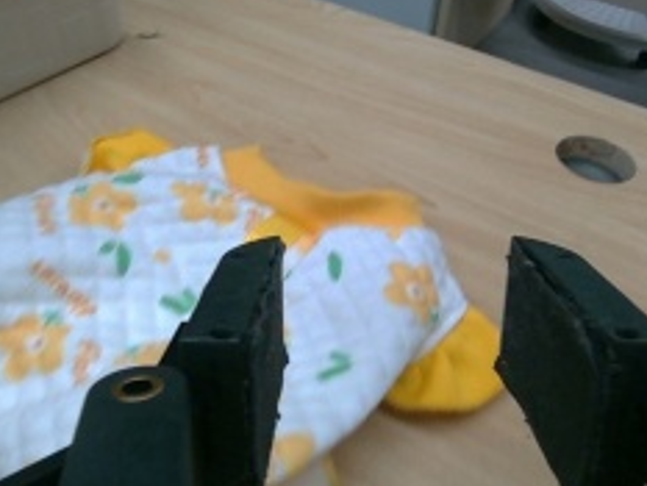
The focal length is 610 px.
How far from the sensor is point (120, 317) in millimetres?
240

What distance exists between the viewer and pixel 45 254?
0.244m

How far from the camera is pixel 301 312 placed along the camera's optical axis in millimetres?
244

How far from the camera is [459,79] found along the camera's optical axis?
431mm

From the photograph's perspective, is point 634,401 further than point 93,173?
No

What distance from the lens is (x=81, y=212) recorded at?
0.267 meters

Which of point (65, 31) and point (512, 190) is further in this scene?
point (65, 31)

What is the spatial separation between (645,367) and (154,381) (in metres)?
0.056

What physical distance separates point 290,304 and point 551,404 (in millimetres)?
174

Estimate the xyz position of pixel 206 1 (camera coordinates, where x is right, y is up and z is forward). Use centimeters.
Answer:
(-9.6, 20.1, 50.5)

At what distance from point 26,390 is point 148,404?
18.6cm

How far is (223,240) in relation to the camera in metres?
0.274

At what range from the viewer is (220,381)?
7.3cm

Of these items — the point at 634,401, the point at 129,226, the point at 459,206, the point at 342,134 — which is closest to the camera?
the point at 634,401

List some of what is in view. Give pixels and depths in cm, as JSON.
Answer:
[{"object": "shirt", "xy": [101, 290], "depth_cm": 24.8}]

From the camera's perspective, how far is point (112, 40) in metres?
0.429

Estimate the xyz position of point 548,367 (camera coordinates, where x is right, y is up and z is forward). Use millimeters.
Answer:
(31, -17, 83)

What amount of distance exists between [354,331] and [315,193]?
8.9 centimetres
